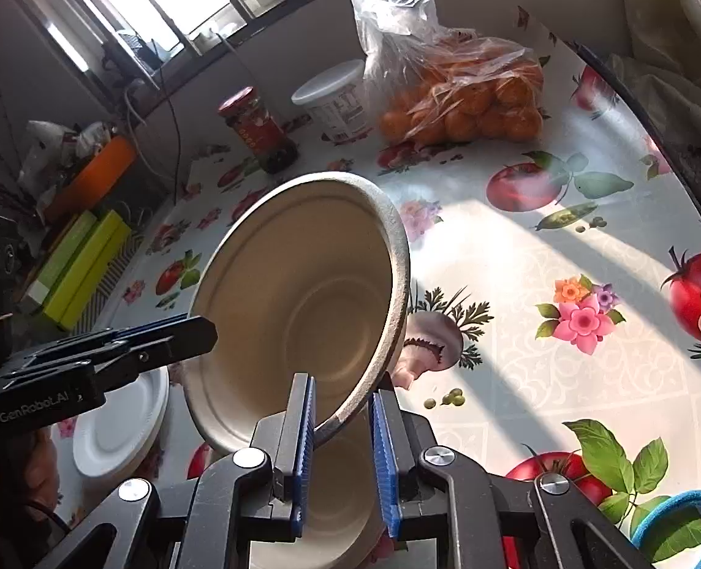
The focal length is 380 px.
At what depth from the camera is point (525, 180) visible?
0.300 metres

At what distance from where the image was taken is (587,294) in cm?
21.1

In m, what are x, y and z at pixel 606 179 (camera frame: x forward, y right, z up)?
(0.252, 0.213, 0.087)

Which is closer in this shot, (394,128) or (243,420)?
(243,420)

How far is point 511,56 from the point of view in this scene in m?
0.315

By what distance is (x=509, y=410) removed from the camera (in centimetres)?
19.6

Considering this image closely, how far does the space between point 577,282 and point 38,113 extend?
1139mm

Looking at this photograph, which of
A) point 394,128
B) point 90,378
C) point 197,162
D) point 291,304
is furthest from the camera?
point 197,162

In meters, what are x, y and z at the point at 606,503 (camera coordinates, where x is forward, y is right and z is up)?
(0.134, 0.131, -0.110)

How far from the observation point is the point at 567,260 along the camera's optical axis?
0.766ft

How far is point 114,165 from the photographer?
0.696m

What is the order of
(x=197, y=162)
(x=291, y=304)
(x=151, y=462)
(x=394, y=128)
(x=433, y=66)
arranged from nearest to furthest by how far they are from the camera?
1. (x=291, y=304)
2. (x=151, y=462)
3. (x=433, y=66)
4. (x=394, y=128)
5. (x=197, y=162)

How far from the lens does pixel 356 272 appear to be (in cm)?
18.8

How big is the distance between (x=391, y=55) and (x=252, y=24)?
0.343 meters

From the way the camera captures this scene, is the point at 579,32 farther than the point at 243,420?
Yes

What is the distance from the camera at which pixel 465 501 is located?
6.4cm

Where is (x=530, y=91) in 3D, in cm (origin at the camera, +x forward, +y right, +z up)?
(30.2, 17.6, 18.6)

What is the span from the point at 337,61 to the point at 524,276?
0.519 meters

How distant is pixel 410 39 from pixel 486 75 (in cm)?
9.4

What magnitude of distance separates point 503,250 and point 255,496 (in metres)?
0.250

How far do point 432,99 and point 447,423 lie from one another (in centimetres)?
32.4

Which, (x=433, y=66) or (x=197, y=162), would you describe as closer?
(x=433, y=66)

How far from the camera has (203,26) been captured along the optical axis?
57.0 centimetres
